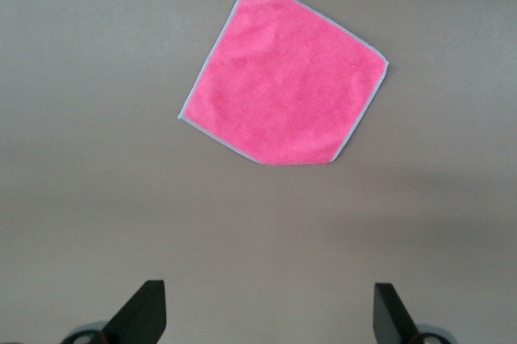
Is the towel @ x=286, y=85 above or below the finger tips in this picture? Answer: above
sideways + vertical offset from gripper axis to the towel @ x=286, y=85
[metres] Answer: 0.001 m to the right; 0.129 m up
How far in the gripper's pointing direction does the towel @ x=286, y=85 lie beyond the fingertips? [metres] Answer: 0.386 m
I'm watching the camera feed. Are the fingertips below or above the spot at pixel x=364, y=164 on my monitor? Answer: below
